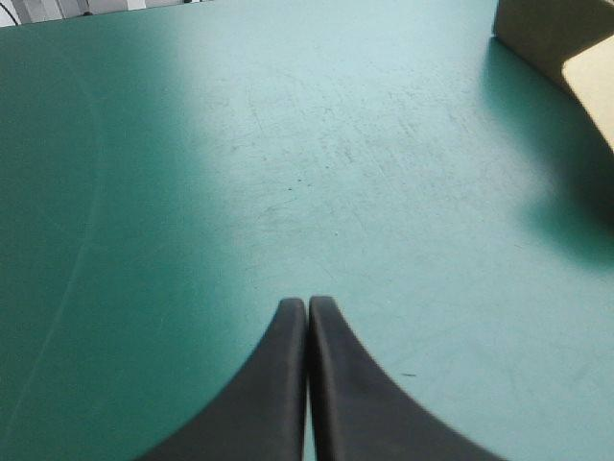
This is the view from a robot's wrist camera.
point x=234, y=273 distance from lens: 13.3 in
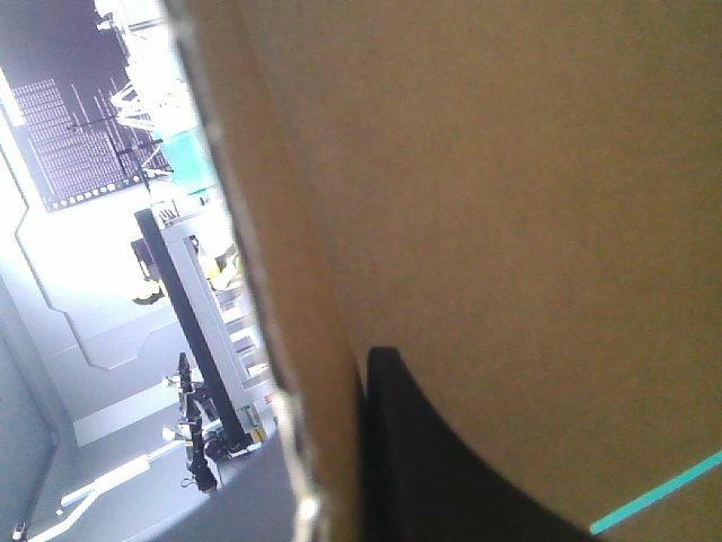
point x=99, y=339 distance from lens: 172.4 in
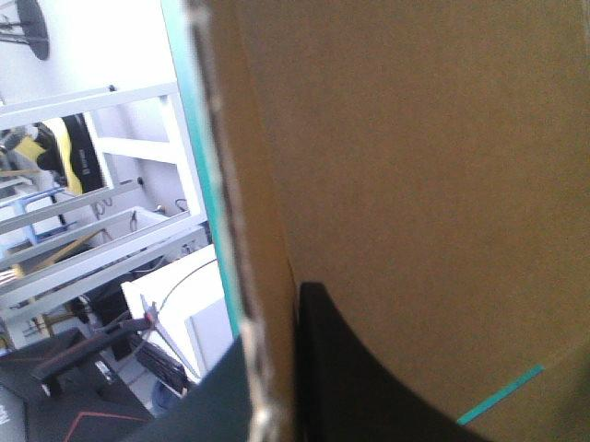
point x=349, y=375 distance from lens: 3.0 in
